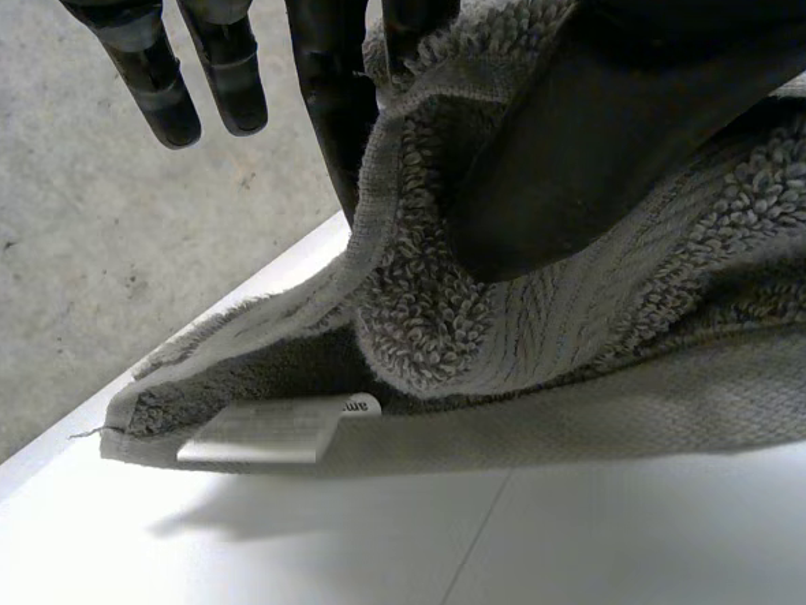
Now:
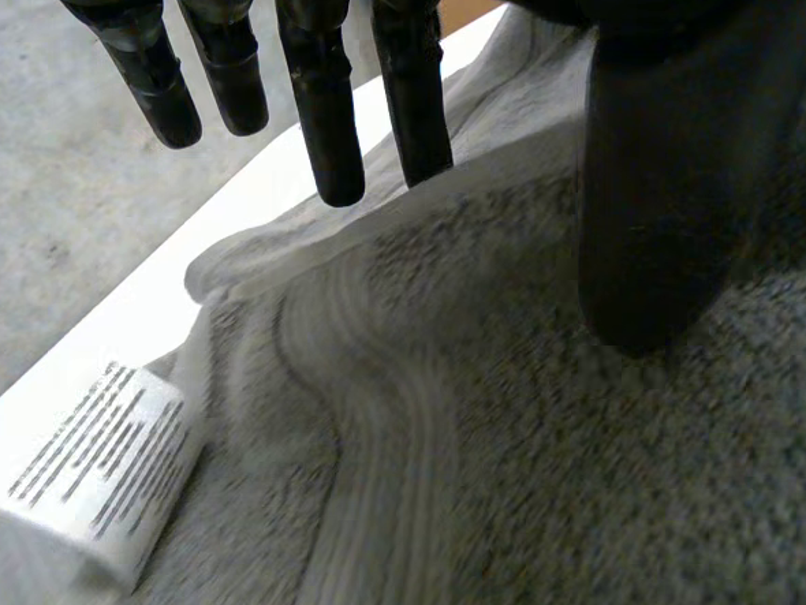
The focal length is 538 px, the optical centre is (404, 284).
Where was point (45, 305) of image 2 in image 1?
[114, 335]
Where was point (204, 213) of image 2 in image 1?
[289, 256]
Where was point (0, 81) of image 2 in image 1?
[115, 110]
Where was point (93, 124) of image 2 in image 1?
[195, 157]
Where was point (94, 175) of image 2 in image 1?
[187, 208]
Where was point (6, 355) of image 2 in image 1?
[66, 383]
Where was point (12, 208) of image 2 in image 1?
[101, 234]
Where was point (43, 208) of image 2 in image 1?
[130, 236]
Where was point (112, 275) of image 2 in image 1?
[186, 311]
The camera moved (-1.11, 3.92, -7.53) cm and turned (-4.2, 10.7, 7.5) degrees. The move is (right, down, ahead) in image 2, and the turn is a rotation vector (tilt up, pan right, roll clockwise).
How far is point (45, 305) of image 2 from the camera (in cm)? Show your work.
Match in image 1: (114, 335)
Lens distortion: small
Corrected for the turn = (114, 335) rotated by (4.2, -10.7, -7.5) degrees = (-21, 349)
Disparity in x = -21 - 45 = -66 px
Pixels from centre = -21 - 404 = -425 px
Depth = (focal length * move right - pixels from centre * move ahead) / disparity = (538 * (-1.11) - (-425) * (-7.53)) / (-66) = (-597.18 - 3200.25) / (-66) = -3797.43 / (-66) = 57.5 cm
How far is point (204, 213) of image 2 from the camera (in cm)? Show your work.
Match in image 1: (289, 256)
Lens distortion: small
Corrected for the turn = (289, 256) rotated by (4.2, -10.7, -7.5) degrees = (172, 236)
Disparity in x = 172 - 204 = -32 px
Pixels from centre = 172 - 404 = -232 px
Depth = (focal length * move right - pixels from centre * move ahead) / disparity = (538 * (-1.11) - (-232) * (-7.53)) / (-32) = (-597.18 - 1746.96) / (-32) = -2344.14 / (-32) = 73.3 cm
